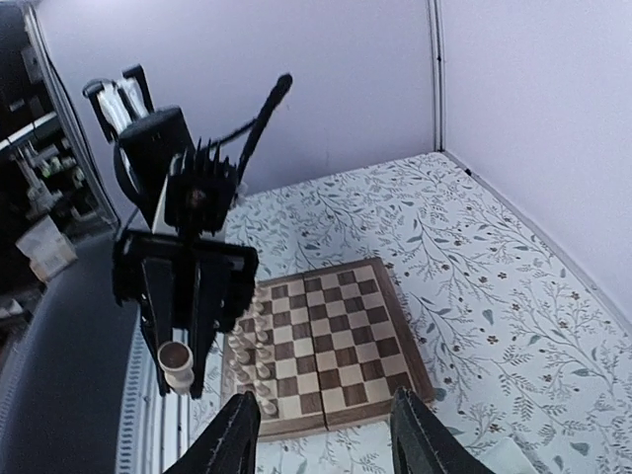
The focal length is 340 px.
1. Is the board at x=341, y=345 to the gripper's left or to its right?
right
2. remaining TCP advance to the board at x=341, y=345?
29.4 cm
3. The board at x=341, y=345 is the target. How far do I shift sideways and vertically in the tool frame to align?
right 3.4 cm / down 25.5 cm
